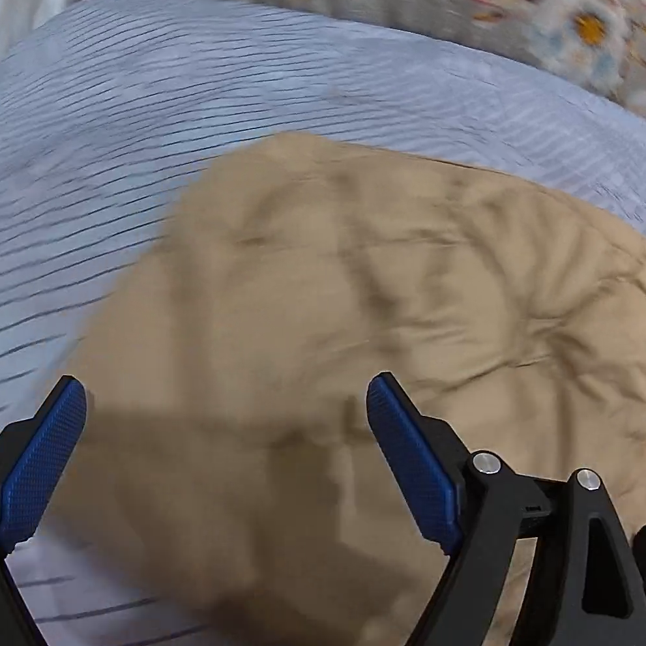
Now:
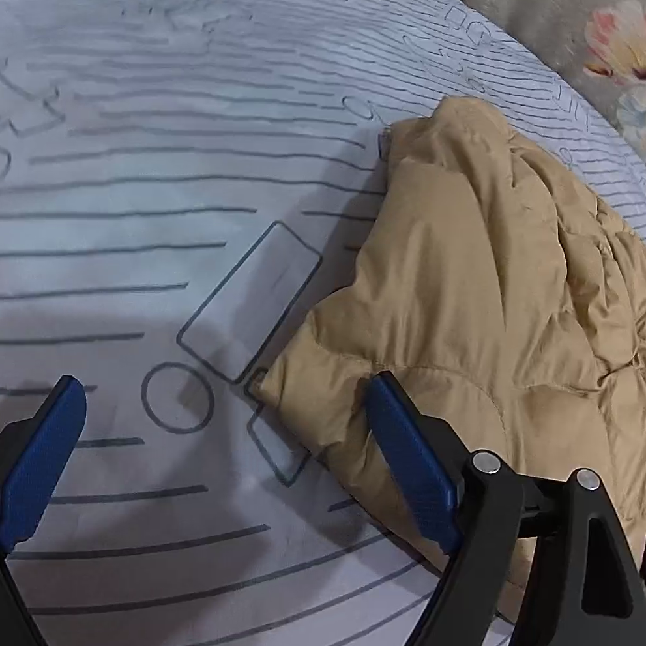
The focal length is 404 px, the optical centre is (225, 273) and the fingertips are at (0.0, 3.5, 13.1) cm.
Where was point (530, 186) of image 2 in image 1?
[306, 213]
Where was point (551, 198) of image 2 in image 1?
[339, 215]
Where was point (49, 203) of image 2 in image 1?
out of view
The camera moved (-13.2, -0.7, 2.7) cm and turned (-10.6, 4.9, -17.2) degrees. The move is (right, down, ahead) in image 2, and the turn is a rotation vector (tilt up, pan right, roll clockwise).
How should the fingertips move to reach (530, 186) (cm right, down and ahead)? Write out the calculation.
In image 1: (306, 213)
Lens distortion: too large to triangulate
Depth by eye ≈ 16.5 cm
Right of the camera ≈ 16.2 cm
Down from the camera ≈ -4.6 cm
Offset = (right, down, depth) − fingertips = (16.2, -4.6, 16.5) − (0.0, 3.5, 13.1) = (16.2, -8.1, 3.4) cm
Would closing now pinch that exact spot? no
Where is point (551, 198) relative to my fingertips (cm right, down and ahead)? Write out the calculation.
In image 1: (339, 215)
Lens distortion: too large to triangulate
Depth by eye ≈ 17.0 cm
Right of the camera ≈ 18.4 cm
Down from the camera ≈ -4.2 cm
Offset = (right, down, depth) − fingertips = (18.4, -4.2, 17.0) − (0.0, 3.5, 13.1) = (18.4, -7.7, 3.9) cm
Would closing now pinch that exact spot? no
